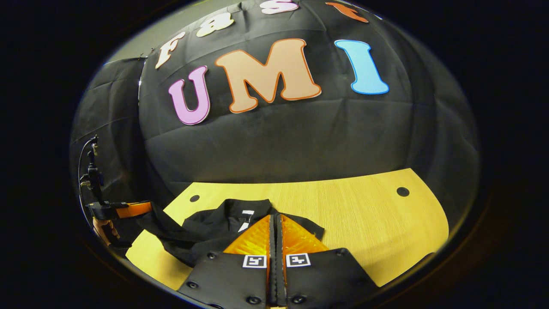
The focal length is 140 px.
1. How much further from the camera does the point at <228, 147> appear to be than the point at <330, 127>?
Approximately 144mm
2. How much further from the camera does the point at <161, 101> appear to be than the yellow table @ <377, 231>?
Approximately 298mm
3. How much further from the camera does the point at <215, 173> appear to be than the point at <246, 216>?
Approximately 274mm
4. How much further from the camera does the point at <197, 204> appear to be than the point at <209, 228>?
Approximately 156mm
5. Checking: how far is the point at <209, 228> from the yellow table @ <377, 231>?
Approximately 493mm
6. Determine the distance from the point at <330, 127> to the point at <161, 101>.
Approximately 901mm
